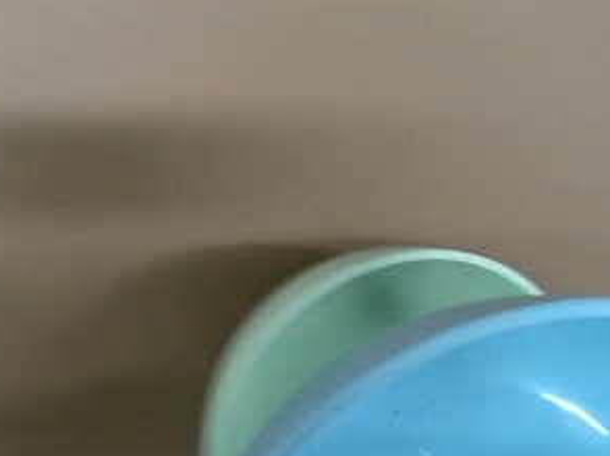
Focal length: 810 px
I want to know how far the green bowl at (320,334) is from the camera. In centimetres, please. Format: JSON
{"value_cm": 27.6}
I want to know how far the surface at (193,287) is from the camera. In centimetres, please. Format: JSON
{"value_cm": 29.2}
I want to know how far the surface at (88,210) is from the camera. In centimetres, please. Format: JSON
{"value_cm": 27.3}
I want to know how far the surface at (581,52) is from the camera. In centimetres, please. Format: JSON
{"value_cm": 32.3}
